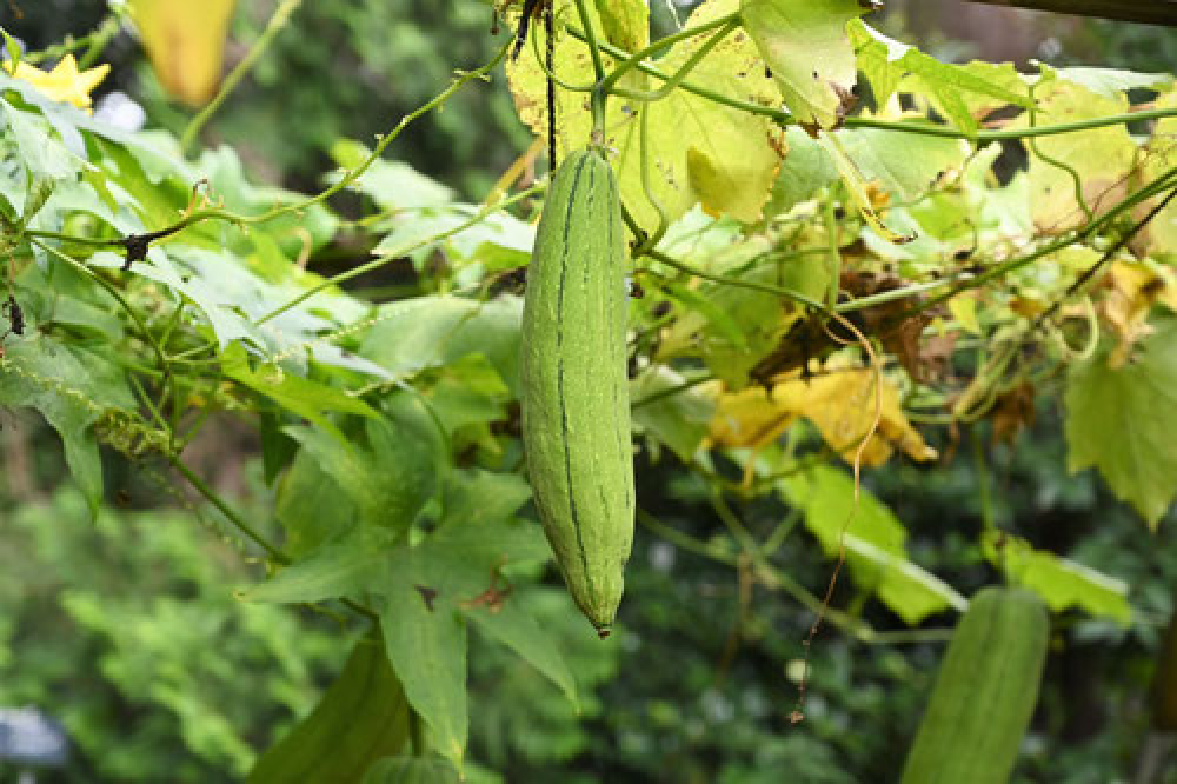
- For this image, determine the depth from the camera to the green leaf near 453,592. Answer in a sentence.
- The depth is 4.1 ft.
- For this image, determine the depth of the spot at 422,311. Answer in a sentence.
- The depth is 4.6 ft.
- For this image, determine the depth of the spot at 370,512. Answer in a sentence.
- The depth is 4.2 ft.
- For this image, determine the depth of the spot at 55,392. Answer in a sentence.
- The depth is 3.8 ft.
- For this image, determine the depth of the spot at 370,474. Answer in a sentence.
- The depth is 4.2 ft.
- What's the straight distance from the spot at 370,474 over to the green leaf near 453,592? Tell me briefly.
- Looks like 0.3 ft.
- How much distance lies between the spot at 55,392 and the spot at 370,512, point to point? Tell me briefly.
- Close to 0.7 ft.
